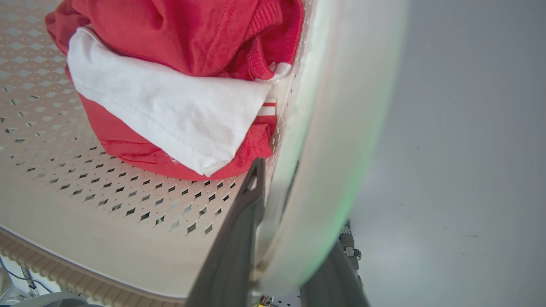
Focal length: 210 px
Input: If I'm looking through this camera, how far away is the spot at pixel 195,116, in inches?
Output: 6.0
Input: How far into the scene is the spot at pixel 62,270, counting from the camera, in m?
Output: 0.162
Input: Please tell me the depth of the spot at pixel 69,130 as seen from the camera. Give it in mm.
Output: 224
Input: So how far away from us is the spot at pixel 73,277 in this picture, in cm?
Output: 16.1
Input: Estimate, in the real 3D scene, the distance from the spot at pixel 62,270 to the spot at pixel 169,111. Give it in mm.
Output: 161
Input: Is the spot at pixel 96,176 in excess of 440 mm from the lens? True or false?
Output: false
